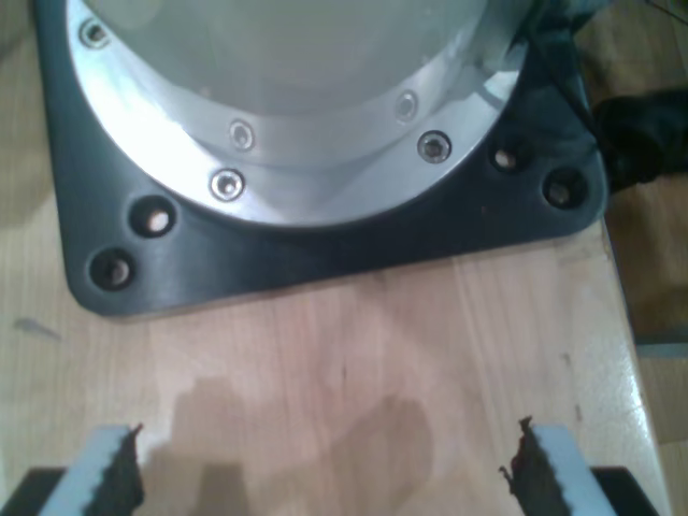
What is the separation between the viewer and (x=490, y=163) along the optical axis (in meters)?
0.180

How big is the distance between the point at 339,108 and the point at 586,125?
2.71 inches

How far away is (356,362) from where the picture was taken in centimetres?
17.7

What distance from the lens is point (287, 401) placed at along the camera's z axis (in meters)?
0.176

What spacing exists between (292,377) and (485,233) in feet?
0.213

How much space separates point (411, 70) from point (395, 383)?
0.269 ft

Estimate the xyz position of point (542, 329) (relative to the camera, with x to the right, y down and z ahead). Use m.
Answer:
(0.053, 0.018, 0.178)

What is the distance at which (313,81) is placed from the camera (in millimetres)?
128

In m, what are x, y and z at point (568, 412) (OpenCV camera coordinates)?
(0.059, 0.040, 0.175)

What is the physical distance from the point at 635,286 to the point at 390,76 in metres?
0.841

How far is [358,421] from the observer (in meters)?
0.175

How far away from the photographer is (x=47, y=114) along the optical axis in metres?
0.180

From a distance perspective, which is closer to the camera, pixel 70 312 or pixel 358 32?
pixel 358 32

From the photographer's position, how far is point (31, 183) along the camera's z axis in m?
0.183

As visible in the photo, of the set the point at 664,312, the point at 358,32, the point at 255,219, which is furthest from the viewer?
the point at 664,312

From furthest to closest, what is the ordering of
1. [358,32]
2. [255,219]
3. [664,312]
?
[664,312], [255,219], [358,32]

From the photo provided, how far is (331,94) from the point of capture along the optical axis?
13.6 cm

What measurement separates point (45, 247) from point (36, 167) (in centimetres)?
2.3

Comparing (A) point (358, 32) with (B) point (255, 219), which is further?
(B) point (255, 219)

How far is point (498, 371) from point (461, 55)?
0.269 ft

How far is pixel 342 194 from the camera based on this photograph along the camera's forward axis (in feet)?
0.550

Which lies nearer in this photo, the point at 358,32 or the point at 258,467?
the point at 358,32

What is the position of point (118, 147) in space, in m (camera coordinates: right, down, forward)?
(-0.061, -0.031, 0.178)
